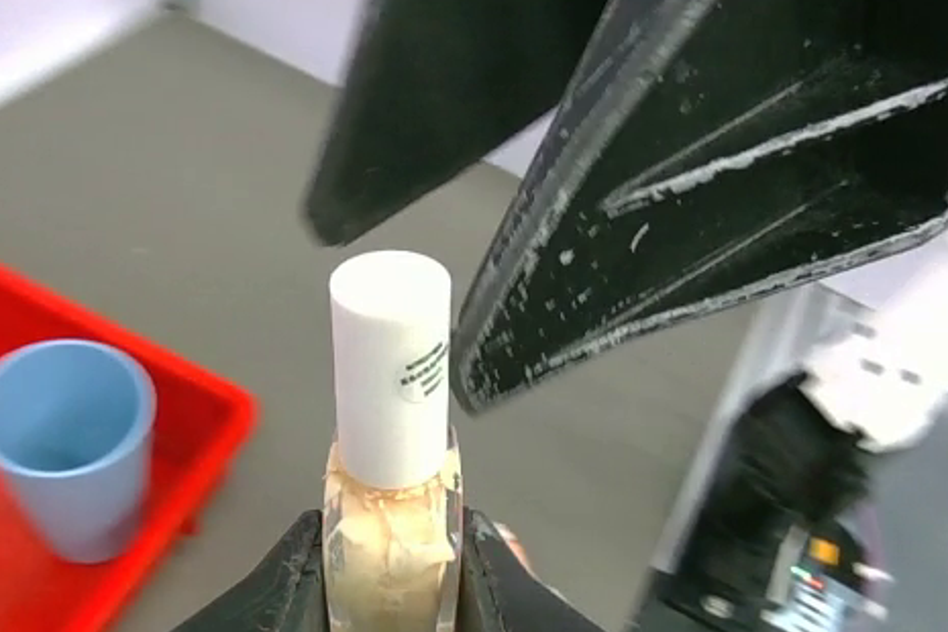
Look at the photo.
If a detector's box for the blue cup landed squarely on the small polish bottle at 394,457, is the box displaced to the right or left of where it belongs?
a: right
b: left
Answer: a
Suppose the image is mirrored across its horizontal midline. Is the blue cup then left or right of centre?
a: left
b: right
Answer: a
Would the white cap at 390,294 lead if the blue cup and the white cap at 390,294 got reeled in toward the camera together?
a: yes
b: no
Answer: a
If someone said the blue cup is farther from the camera than the white cap at 390,294, would they be right or wrong?
a: wrong
b: right
Answer: b
